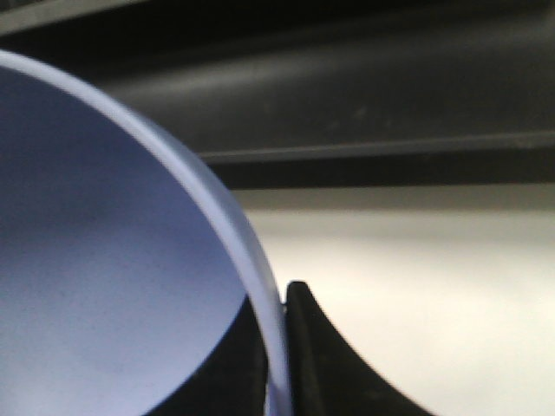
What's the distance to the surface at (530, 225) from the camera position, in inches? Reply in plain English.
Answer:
Measured from the camera, the surface at (530, 225) is 11.6 in away.
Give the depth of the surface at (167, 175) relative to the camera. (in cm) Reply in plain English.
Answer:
The depth of the surface at (167, 175) is 12.9 cm.
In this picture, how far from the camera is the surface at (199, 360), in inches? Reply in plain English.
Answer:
Looking through the camera, the surface at (199, 360) is about 5.7 in away.
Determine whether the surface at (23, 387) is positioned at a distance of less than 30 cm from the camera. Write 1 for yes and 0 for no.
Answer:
1
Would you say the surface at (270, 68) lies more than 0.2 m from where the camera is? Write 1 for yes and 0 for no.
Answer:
1
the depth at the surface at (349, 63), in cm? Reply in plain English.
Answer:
The surface at (349, 63) has a depth from the camera of 28.7 cm.
